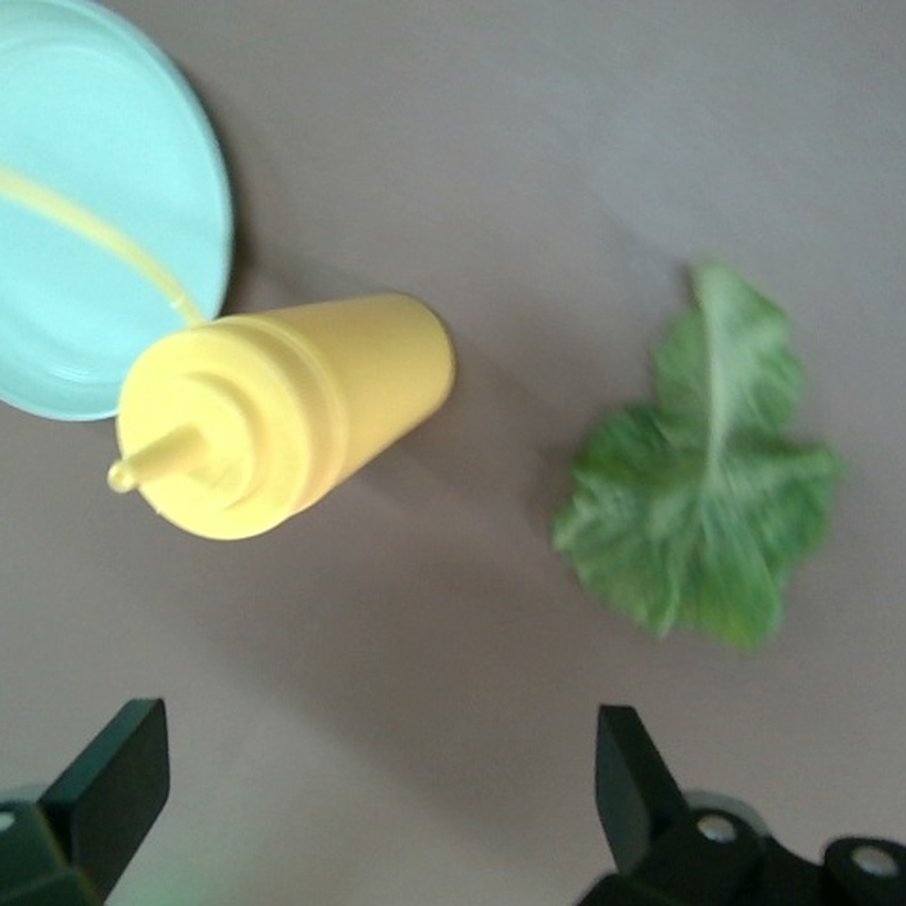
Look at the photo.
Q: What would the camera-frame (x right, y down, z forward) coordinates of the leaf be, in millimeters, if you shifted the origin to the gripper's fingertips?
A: [125, -36, 159]
